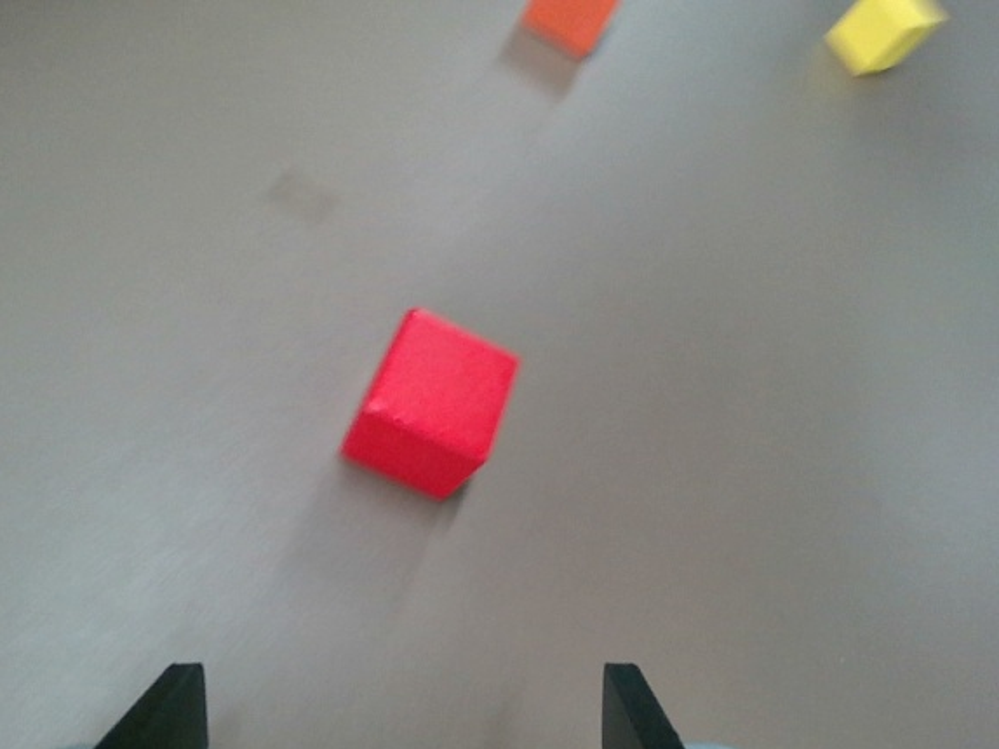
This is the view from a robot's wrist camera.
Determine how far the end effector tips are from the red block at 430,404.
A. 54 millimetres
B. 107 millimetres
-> B.
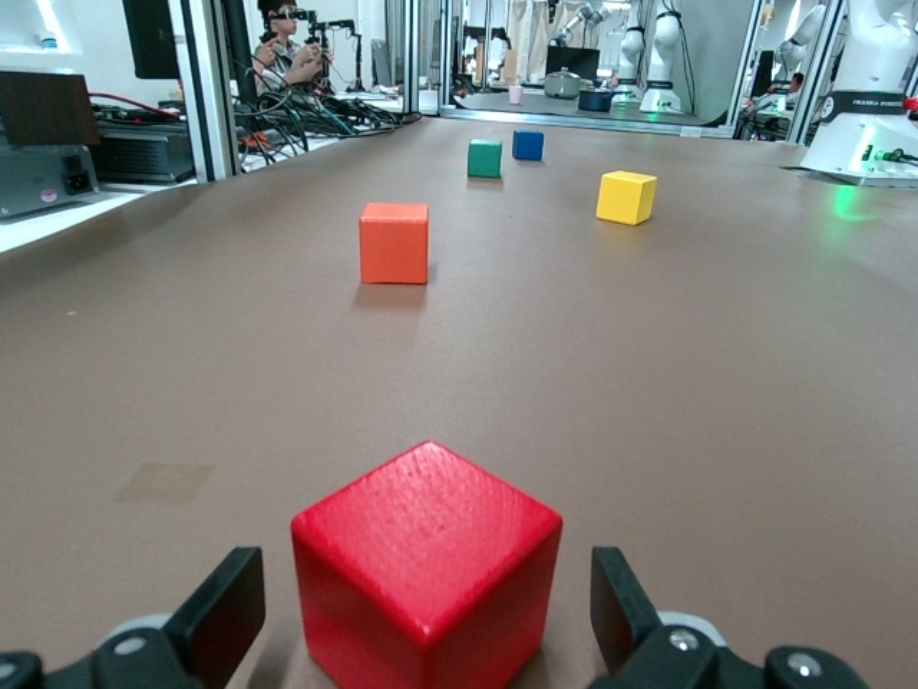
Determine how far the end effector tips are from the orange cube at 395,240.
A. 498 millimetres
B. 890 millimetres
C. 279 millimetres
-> C.
